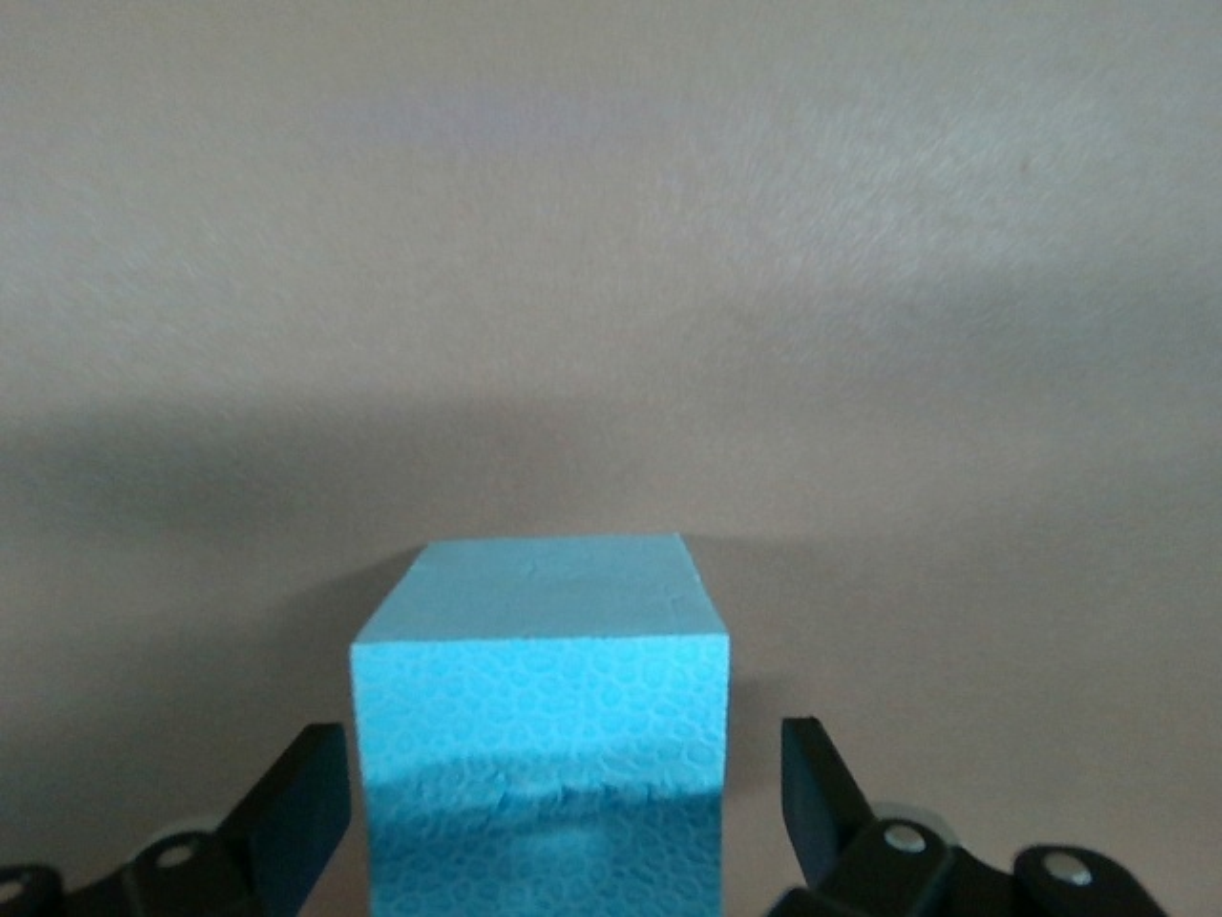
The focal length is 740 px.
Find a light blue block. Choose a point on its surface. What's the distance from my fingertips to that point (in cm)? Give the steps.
Where the fingertips would meet: pixel (566, 730), depth ~ 16.4 cm
Light blue block: pixel (541, 679), depth ~ 11.4 cm
Ahead = object depth - fingertip depth = 11.4 - 16.4 = -5.0 cm
Right of the fingertips ~ -0.1 cm
Down from the fingertips ~ -2.6 cm
Distance = sqrt(ahead**2 + right**2 + down**2) = sqrt((-5.0)**2 + (-0.1)**2 + (-2.6)**2) = 5.6 cm
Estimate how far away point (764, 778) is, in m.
0.187
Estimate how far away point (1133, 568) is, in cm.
18.3
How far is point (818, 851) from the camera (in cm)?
12.2
